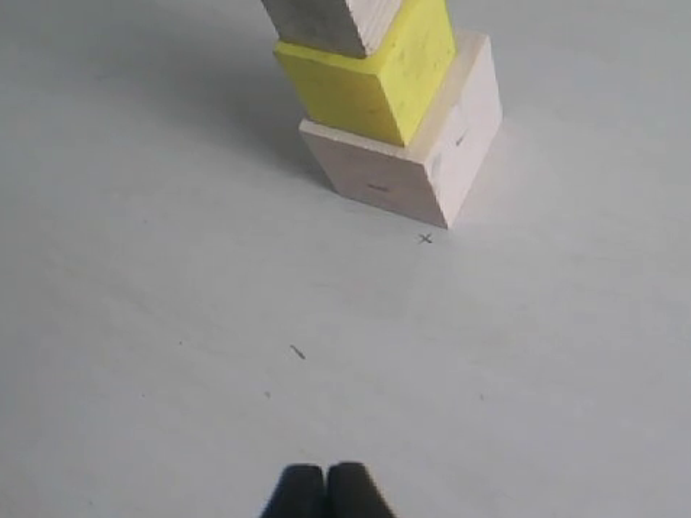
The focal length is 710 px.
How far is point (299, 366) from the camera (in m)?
0.446
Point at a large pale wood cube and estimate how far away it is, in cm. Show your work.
Pixel: (423, 180)
Edge pixels: (340, 193), (500, 104)
Size in pixels = √((500 − 340)² + (193 − 104)²) = 183 px
True size ≈ 10.9 cm
Depth = focal length × true size / size in pixels = 710 × 10.9 / 183 = 42.3 cm
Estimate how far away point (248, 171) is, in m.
0.509
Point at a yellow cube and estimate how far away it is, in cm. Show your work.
Pixel: (378, 94)
Edge pixels: (305, 105), (452, 57)
Size in pixels = √((452 − 305)² + (105 − 57)²) = 155 px
True size ≈ 8.0 cm
Depth = focal length × true size / size in pixels = 710 × 8.0 / 155 = 36.6 cm
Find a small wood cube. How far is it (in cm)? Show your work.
Pixel: (345, 28)
Edge pixels: (277, 28), (387, 28)
Size in pixels = 387 − 277 = 110 px
True size ≈ 5.1 cm
Depth = focal length × true size / size in pixels = 710 × 5.1 / 110 = 32.9 cm
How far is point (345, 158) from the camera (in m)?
0.410
